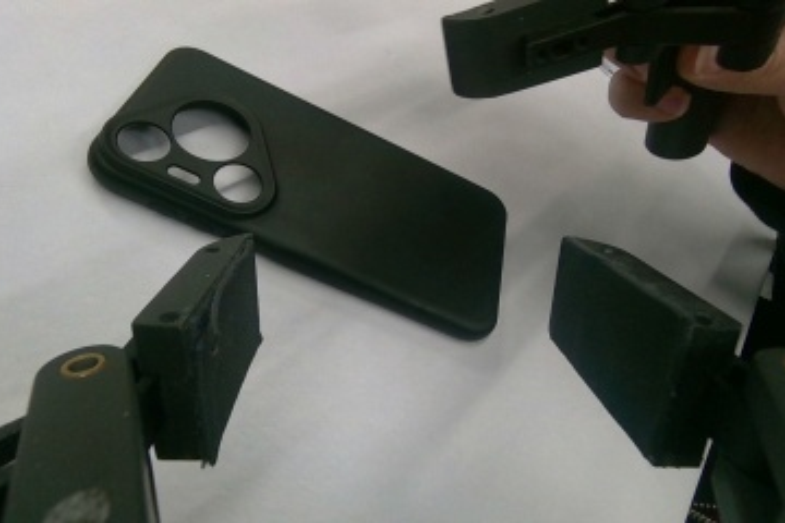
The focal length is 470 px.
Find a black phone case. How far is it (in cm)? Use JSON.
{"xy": [363, 214], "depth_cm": 18.9}
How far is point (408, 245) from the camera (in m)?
0.191
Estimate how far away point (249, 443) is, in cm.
14.4
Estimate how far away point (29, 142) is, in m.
0.164
